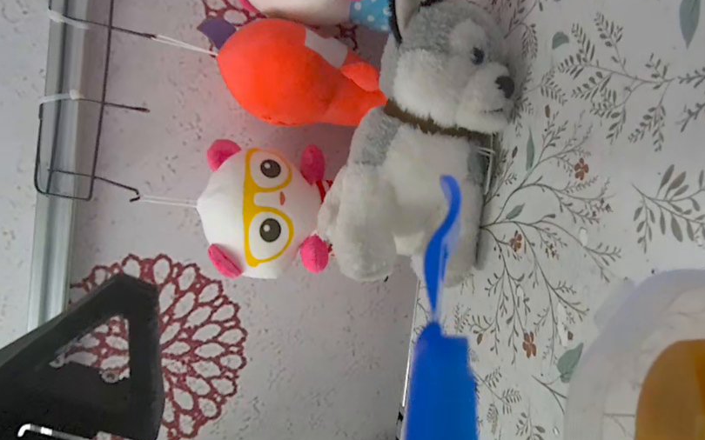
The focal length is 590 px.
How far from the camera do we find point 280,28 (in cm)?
57.3

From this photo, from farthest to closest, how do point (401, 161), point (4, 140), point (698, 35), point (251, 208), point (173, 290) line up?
1. point (173, 290)
2. point (4, 140)
3. point (251, 208)
4. point (401, 161)
5. point (698, 35)

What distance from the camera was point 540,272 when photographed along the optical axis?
0.410 meters

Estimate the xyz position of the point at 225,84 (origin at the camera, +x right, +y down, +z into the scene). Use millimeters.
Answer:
(-120, -125, 607)

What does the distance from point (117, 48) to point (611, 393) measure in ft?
1.942

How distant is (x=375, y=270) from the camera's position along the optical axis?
0.477 m

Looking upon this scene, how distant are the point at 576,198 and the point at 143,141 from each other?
452 mm

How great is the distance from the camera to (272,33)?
57.1 centimetres

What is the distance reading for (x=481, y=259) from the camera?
49.9 centimetres

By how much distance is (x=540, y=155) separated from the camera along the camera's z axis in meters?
0.423

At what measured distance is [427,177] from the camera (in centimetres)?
47.7

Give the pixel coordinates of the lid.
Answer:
(437, 436)

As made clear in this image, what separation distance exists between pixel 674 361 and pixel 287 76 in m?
0.483

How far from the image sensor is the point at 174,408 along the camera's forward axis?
706 millimetres

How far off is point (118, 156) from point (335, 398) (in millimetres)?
364

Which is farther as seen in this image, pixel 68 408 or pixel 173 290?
pixel 173 290

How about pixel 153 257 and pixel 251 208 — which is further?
pixel 153 257

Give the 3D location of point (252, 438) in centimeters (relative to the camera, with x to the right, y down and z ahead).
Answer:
(-11.4, 24.7, 73.1)
